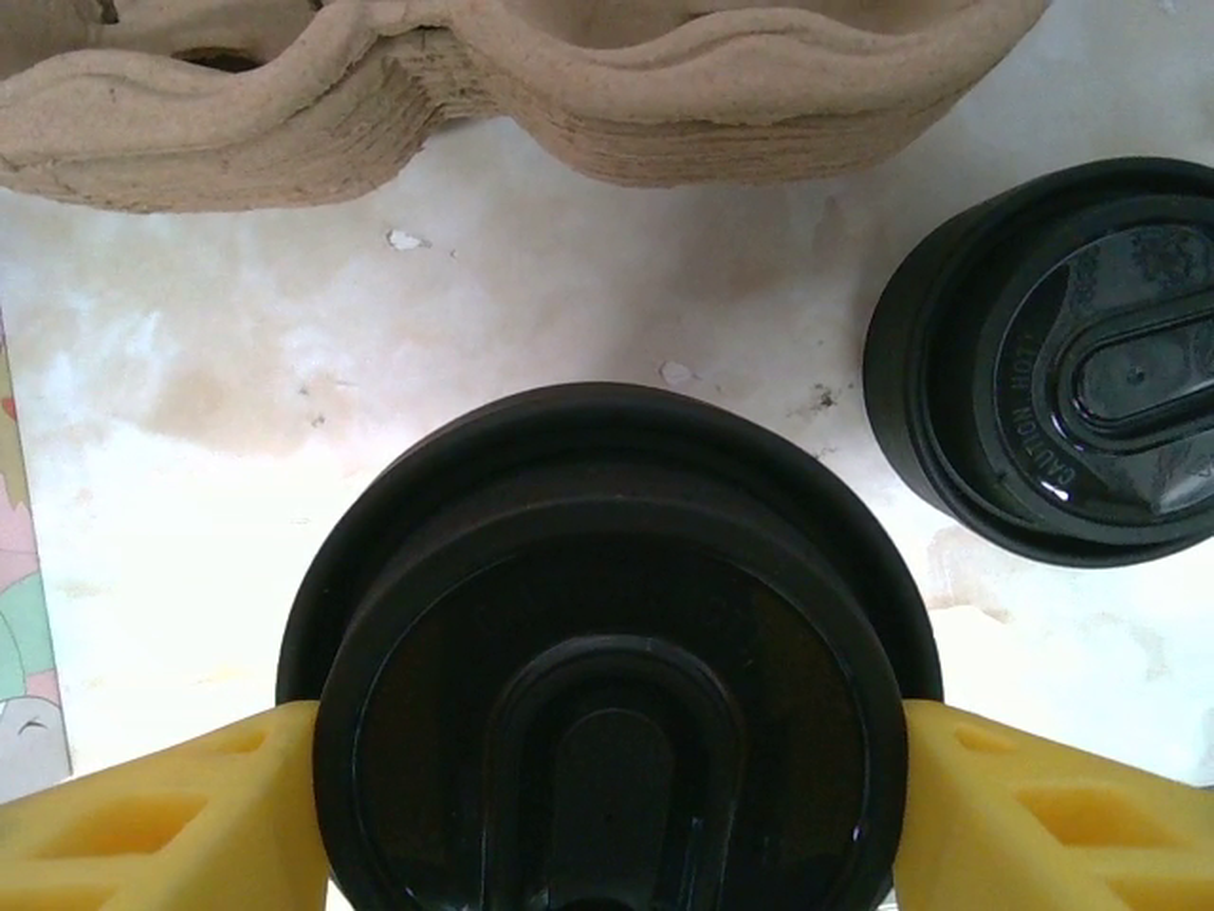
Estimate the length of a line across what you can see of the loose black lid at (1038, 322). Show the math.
Real size ≈ 8.3 cm
Opposite edges: (1038, 179), (1038, 558)
Apparent size = 558 − 179 = 379 px
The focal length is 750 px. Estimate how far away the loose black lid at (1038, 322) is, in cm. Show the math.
Distance from the camera = focal length × real size ÷ apparent size = 750 × 8.3 ÷ 379 = 16.4 cm
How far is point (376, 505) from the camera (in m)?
0.096
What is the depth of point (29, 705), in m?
0.219
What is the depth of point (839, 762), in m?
0.084
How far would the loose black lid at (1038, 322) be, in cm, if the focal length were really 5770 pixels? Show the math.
Distance from the camera = focal length × real size ÷ apparent size = 5770 × 8.3 ÷ 379 = 126.4 cm
